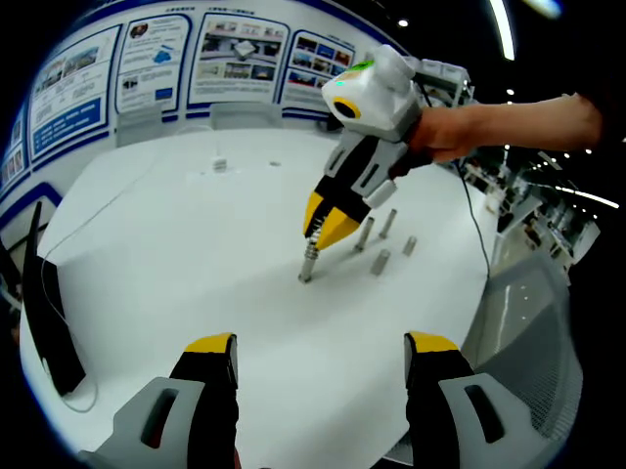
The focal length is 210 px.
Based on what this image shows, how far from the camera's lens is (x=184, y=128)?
1508 millimetres

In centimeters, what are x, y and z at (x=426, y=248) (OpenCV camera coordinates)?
(22.5, 1.9, 38.4)

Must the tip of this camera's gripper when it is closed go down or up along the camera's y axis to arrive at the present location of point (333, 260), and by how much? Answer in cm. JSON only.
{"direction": "up", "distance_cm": 2.8}

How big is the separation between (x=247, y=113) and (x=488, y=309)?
49.50 inches

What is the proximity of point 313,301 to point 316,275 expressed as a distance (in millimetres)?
43

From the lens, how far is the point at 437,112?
152 mm

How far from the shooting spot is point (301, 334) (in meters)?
0.20

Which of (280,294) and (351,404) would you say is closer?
(351,404)

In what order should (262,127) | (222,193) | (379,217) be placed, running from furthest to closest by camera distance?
(262,127), (379,217), (222,193)

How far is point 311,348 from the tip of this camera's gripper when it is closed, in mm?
91

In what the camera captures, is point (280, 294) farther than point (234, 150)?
No

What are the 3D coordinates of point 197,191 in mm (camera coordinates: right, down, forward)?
(-249, -100, 371)

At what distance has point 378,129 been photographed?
0.15m

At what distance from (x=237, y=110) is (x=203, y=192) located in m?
0.80

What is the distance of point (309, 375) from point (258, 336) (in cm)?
6.4

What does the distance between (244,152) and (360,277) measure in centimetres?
55.2

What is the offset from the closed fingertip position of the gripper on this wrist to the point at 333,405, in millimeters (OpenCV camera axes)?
(11, 93, 28)

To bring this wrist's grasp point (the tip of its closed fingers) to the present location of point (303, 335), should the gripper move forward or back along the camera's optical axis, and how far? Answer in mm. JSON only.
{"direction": "forward", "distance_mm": 84}

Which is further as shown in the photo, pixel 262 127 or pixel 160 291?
pixel 262 127

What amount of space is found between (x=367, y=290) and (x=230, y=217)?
24.5 cm

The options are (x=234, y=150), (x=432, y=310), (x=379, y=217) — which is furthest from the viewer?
(x=234, y=150)

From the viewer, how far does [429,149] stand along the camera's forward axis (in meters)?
0.19

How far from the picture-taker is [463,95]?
67.84 inches

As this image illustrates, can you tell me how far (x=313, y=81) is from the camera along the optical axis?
198.5 cm

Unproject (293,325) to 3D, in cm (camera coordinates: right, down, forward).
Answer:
(-2.5, 9.2, 20.6)

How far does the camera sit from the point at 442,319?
245mm

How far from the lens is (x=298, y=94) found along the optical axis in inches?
79.16
